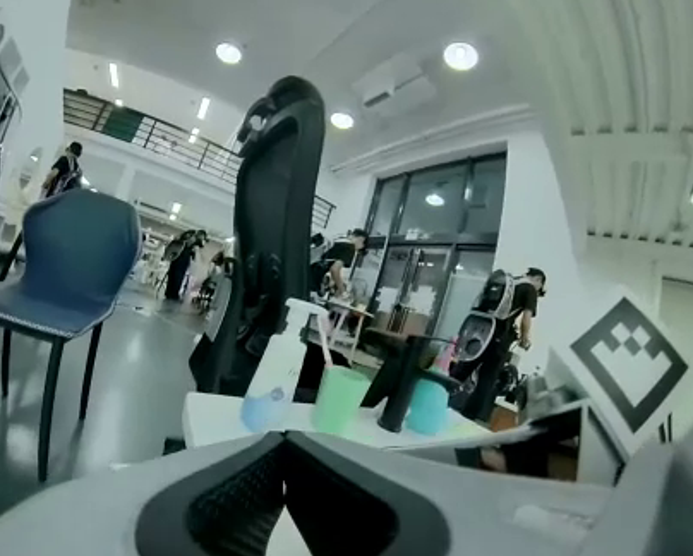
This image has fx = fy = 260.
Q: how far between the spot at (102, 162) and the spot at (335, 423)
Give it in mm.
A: ~4992 mm
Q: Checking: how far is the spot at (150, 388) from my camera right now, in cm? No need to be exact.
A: ~88 cm
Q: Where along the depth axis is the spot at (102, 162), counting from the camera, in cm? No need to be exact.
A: ~283 cm
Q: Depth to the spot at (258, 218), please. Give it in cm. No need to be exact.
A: ~56 cm
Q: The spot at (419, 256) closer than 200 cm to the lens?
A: no
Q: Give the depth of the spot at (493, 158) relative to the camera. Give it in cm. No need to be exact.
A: ~423 cm
